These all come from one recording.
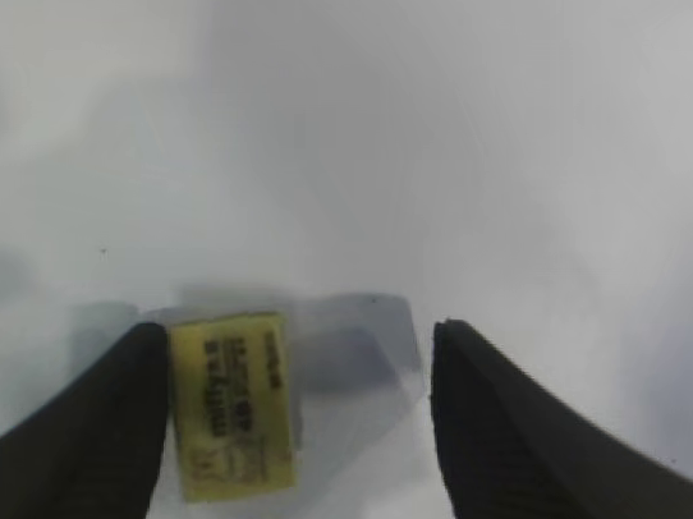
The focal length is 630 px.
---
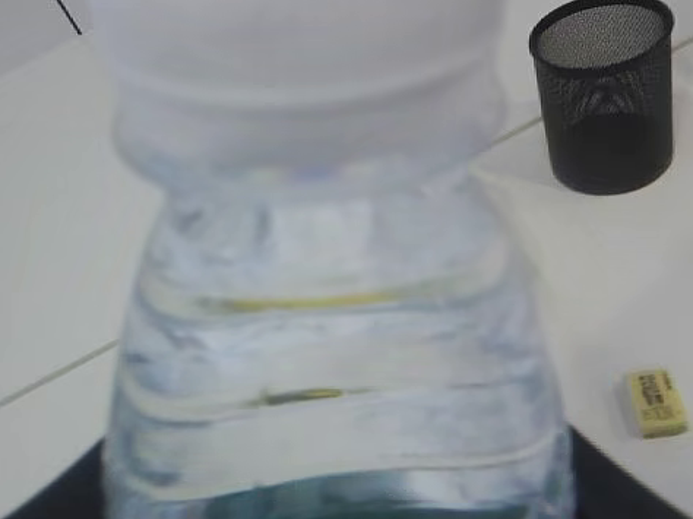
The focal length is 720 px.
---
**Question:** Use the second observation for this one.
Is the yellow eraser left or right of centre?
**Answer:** Right

